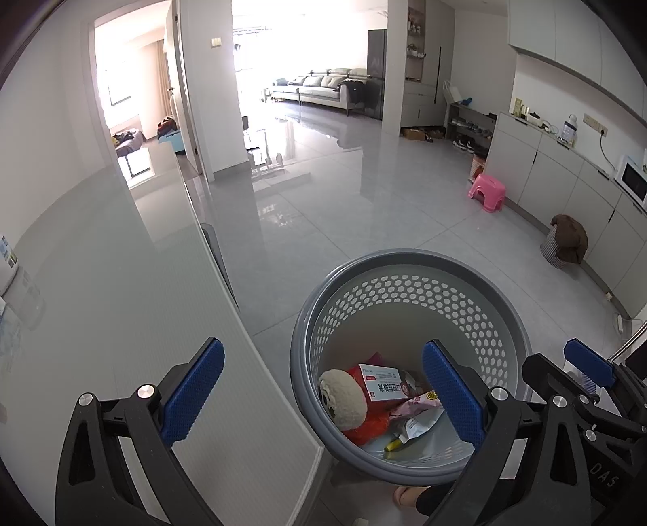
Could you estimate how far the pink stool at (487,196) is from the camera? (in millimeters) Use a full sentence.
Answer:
From where the picture was taken, the pink stool at (487,196) is about 1666 mm away.
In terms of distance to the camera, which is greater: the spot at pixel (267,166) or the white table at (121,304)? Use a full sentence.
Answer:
Ranking the spot at pixel (267,166) and the white table at (121,304) by depth, the farther comes out as the spot at pixel (267,166).
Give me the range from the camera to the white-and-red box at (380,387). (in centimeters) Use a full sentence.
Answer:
The distance between the lens and the white-and-red box at (380,387) is 28.5 cm.
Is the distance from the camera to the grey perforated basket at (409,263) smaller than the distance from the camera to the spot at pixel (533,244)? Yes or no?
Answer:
Yes
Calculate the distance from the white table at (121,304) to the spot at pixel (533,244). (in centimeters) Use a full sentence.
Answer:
Going straight from the white table at (121,304) to the spot at pixel (533,244) covers 224.1 cm.
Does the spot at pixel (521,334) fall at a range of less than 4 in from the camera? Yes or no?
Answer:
No
